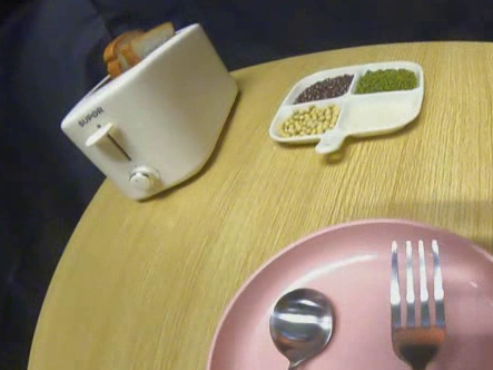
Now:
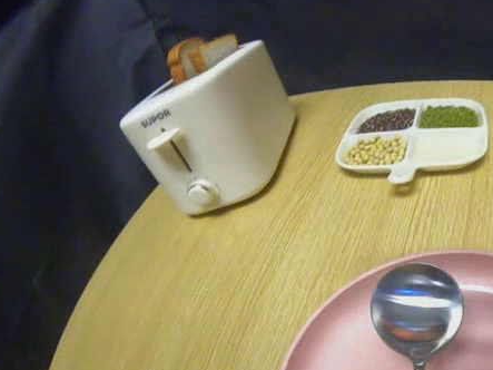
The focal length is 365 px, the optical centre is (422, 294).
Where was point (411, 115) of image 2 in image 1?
[348, 81]
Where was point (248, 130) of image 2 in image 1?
[183, 115]
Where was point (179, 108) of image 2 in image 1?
[112, 104]
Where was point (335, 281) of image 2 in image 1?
[265, 255]
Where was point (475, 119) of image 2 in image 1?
[413, 81]
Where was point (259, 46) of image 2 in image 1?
[195, 30]
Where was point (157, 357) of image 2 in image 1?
[115, 342]
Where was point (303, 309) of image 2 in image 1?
[236, 286]
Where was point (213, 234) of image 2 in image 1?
[158, 217]
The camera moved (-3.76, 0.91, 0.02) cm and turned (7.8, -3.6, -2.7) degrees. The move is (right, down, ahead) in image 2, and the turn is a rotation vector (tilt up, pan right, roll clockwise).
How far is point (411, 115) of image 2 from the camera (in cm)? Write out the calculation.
Same point in image 1: (348, 81)
Lens distortion: too large to triangulate
Depth ≈ 38.9 cm
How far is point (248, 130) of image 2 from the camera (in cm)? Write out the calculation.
Same point in image 1: (183, 115)
Lens distortion: too large to triangulate
Depth ≈ 29.9 cm
